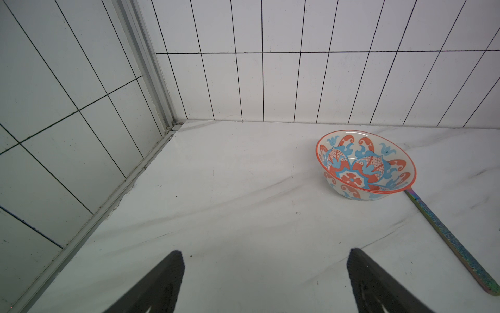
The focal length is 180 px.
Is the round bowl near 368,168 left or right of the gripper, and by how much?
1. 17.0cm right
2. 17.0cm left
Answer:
1.
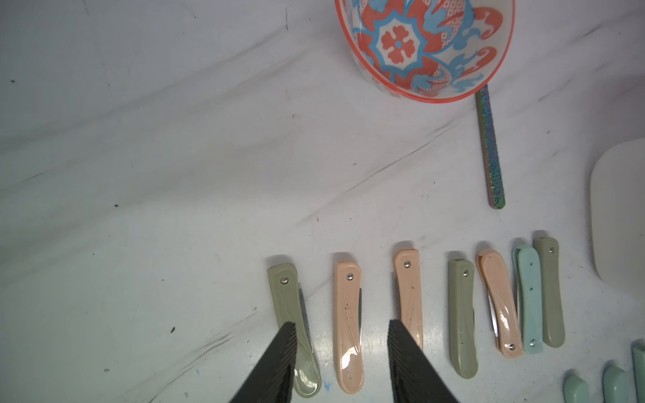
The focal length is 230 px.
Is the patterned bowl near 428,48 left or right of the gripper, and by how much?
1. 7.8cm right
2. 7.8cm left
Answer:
1.
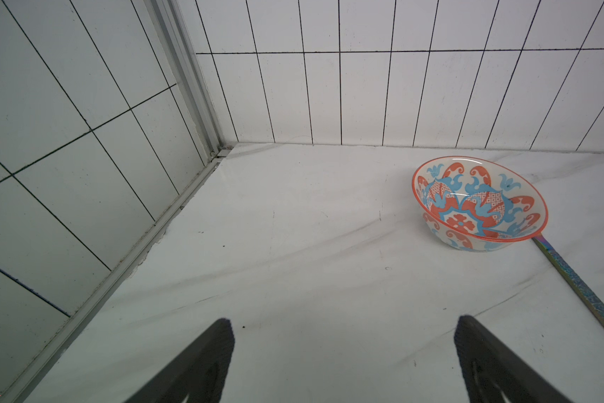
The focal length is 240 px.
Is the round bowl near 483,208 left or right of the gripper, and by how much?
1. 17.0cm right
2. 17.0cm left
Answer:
1.
